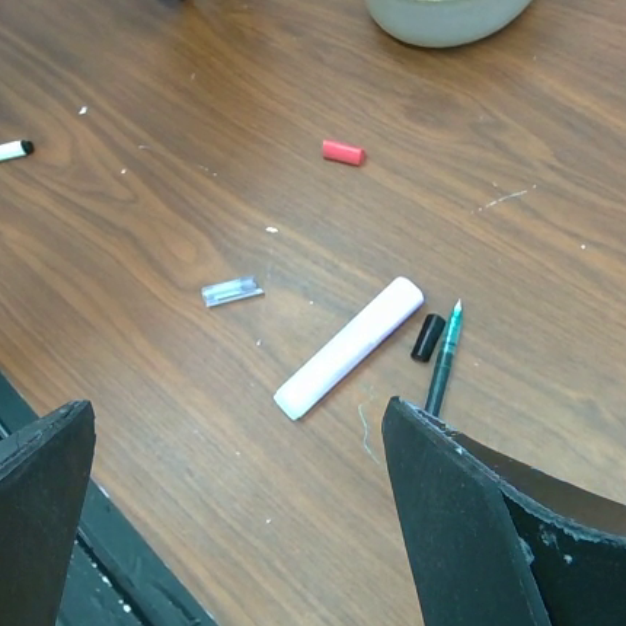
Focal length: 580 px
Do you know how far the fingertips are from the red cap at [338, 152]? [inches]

I estimate 12.8 in.

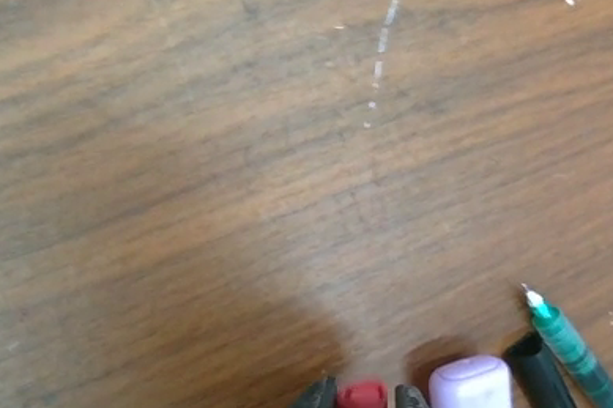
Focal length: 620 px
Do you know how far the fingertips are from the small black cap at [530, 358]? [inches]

I estimate 2.4 in.

